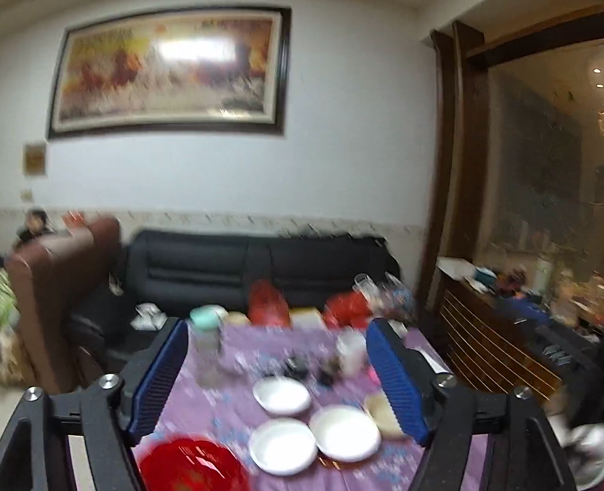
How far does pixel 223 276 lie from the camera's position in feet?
5.787

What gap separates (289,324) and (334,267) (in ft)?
1.953

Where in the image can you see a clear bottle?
[205, 350]

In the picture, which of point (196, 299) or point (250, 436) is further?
point (196, 299)

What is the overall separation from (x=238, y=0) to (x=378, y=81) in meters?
1.235

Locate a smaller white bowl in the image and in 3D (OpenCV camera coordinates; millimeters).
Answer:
[282, 395], at (-45, 387, 676)

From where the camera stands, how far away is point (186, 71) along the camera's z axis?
162.9cm

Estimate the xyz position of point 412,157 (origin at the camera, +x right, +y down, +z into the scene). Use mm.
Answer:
(860, -672, 2052)

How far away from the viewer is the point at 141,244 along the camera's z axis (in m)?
1.680

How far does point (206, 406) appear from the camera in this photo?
60.7 centimetres

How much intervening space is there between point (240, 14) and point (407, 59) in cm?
133.1

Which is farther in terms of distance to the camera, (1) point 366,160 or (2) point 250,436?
(1) point 366,160

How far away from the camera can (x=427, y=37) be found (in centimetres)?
172.9

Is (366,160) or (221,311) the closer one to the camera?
(221,311)

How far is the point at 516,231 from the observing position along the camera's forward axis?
135.2 centimetres

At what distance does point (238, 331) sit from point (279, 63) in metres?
1.738

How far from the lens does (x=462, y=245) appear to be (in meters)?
1.691

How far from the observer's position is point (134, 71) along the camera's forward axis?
1552mm

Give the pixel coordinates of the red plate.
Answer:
(194,488)

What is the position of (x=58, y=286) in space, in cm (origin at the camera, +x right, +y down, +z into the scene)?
(-123.2, 21.8, 107.3)
